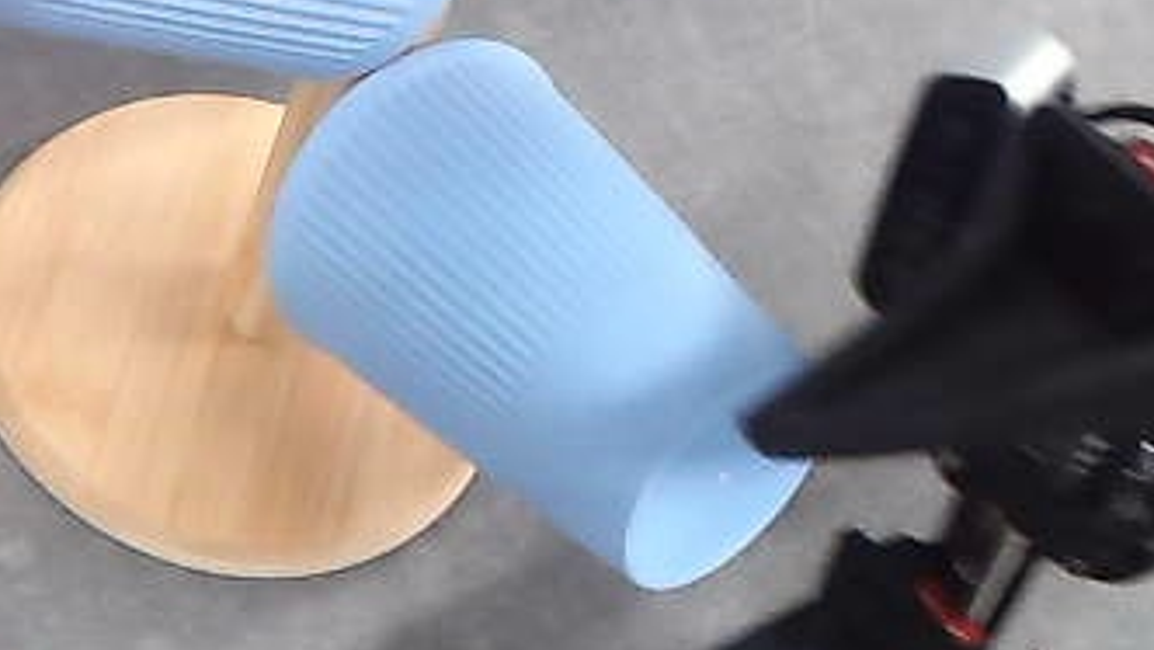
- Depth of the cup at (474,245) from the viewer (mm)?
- Estimated at 299 mm.
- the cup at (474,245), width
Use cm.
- That'd be about 6 cm.
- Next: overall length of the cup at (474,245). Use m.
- It's about 0.12 m long.
